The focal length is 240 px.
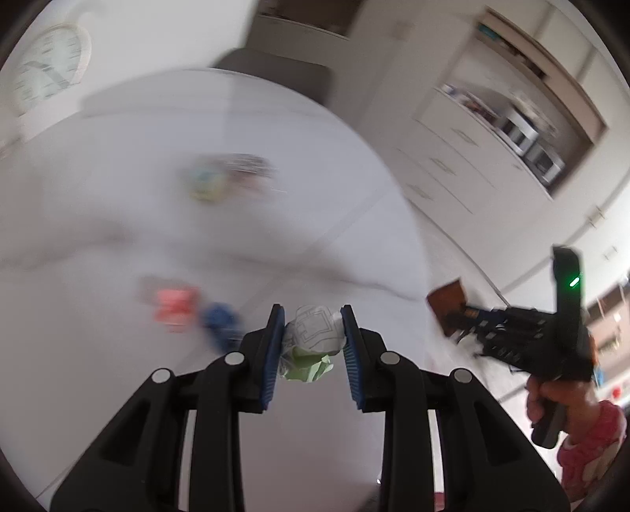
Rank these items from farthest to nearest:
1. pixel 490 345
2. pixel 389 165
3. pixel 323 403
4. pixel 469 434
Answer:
pixel 389 165 → pixel 323 403 → pixel 490 345 → pixel 469 434

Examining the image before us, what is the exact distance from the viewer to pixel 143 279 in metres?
0.228

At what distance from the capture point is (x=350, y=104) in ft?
5.543

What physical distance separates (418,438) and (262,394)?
0.156ft

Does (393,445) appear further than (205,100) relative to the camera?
No

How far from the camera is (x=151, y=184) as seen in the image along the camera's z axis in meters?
0.299

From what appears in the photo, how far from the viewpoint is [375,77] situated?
1432 mm

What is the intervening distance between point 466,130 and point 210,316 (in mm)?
1850

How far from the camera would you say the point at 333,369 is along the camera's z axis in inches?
9.90

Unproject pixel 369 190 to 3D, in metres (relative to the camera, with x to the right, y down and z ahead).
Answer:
(0.118, -0.131, 0.459)

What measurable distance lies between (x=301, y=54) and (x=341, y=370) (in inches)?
93.51

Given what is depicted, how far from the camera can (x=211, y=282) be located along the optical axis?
0.846 feet

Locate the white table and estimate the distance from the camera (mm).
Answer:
(276, 177), 390 mm

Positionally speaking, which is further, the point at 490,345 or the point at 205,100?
the point at 205,100

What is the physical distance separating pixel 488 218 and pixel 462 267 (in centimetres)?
45.3

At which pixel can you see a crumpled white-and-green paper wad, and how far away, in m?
(311, 343), 0.097 m

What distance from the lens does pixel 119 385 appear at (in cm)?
16.0

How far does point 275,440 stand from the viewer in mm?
189

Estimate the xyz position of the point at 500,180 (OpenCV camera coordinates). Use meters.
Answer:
(1.376, -0.548, 1.283)
